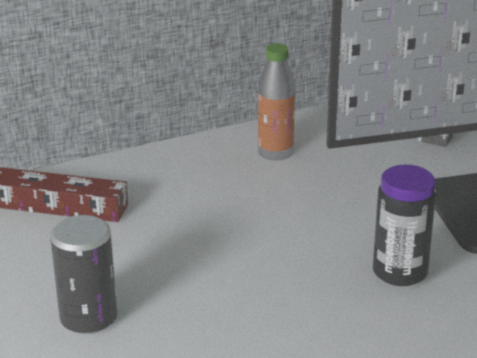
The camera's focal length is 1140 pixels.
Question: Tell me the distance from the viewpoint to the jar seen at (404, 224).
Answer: I'd estimate 1.29 metres.

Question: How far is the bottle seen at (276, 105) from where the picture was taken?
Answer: Around 1.55 metres.

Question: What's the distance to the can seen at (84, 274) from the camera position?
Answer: Its depth is about 1.23 metres.

